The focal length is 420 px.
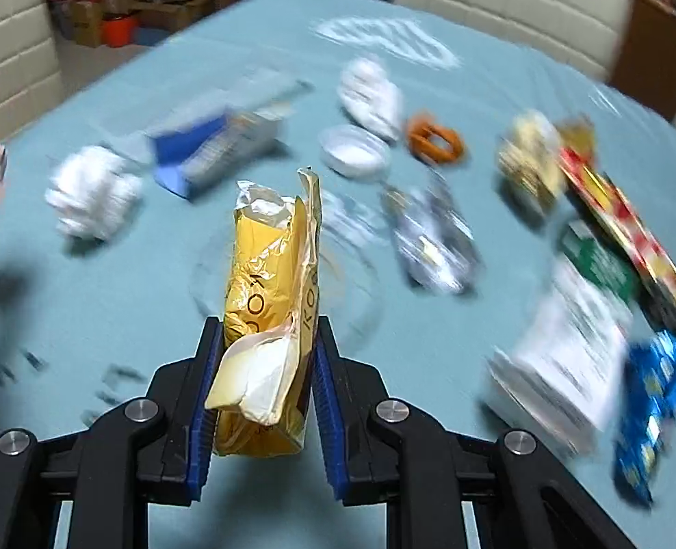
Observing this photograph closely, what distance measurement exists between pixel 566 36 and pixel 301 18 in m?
0.455

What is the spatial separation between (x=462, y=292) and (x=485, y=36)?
45.5 cm

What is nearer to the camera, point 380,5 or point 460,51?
point 460,51

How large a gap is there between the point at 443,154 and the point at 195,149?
167 mm

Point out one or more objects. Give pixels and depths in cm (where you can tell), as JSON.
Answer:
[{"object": "teal tablecloth", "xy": [159, 327], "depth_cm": 18.0}, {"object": "blue carton", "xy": [211, 150], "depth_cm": 22.2}, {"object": "yellow snack bag", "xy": [272, 286], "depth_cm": 11.6}, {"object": "white paper ball", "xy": [94, 201], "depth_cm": 18.3}, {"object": "blue packet", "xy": [655, 403]}, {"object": "foil wrapper", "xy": [433, 238], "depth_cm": 22.8}]

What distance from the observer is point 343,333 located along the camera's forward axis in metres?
0.196

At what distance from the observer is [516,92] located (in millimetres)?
393

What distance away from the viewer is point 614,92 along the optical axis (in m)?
0.478

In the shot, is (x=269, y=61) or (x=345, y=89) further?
(x=269, y=61)

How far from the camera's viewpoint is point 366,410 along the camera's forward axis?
84 mm

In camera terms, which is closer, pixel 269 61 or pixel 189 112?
pixel 189 112

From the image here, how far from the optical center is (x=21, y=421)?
136 mm

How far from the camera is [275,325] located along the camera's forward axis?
0.112 metres

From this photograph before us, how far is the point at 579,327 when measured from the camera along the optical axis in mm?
174

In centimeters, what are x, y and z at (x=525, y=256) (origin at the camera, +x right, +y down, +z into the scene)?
(11.8, -0.9, 24.6)

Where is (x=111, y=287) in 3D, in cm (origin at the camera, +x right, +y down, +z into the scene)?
(-11.1, 0.8, 18.7)

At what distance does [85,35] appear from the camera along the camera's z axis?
1.871 m

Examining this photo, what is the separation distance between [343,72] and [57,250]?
28.5cm
